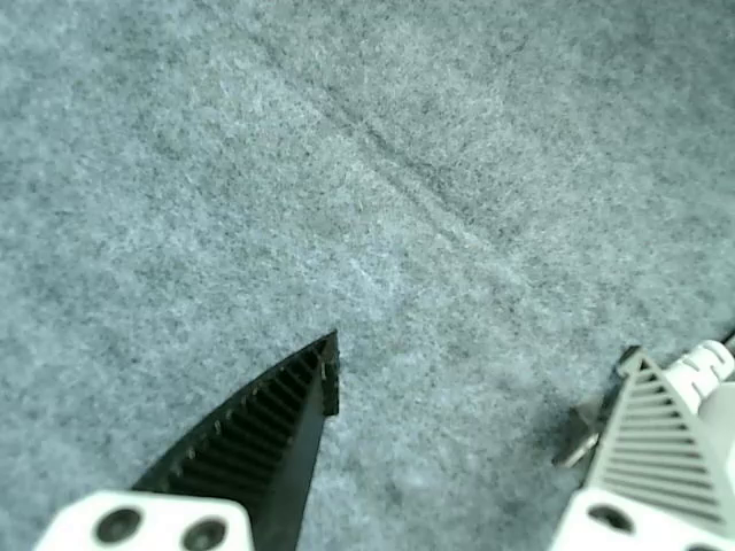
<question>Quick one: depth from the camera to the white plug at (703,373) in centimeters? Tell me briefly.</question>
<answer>Roughly 12.7 centimetres from the viewpoint.</answer>
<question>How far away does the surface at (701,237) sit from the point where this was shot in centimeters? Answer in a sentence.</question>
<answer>That's 13.4 centimetres.</answer>
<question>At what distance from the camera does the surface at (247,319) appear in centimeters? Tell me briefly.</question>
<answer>Looks like 11.6 centimetres.</answer>
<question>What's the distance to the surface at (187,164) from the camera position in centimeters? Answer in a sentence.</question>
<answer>The surface at (187,164) sits about 12.4 centimetres away.</answer>
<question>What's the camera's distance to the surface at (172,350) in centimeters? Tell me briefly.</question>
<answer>Approximately 11.4 centimetres.</answer>
